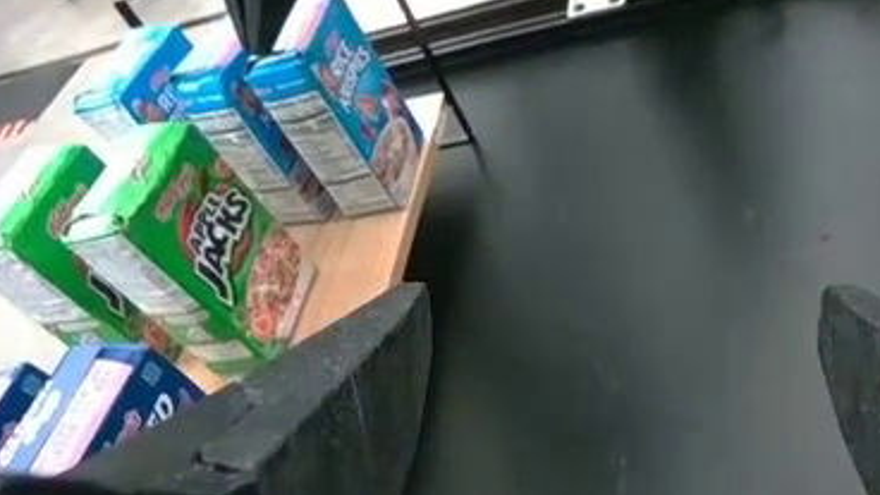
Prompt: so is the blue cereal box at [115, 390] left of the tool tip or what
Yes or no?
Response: yes

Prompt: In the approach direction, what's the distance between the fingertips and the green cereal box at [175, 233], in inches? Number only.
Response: 9.6

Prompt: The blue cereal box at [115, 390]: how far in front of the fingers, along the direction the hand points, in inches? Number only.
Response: 5.0

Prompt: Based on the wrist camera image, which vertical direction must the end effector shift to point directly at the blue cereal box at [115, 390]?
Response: down

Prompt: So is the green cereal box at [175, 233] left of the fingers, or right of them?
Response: left

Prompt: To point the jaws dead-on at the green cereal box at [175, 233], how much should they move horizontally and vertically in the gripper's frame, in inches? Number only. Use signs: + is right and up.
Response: [-7.7, -3.7]

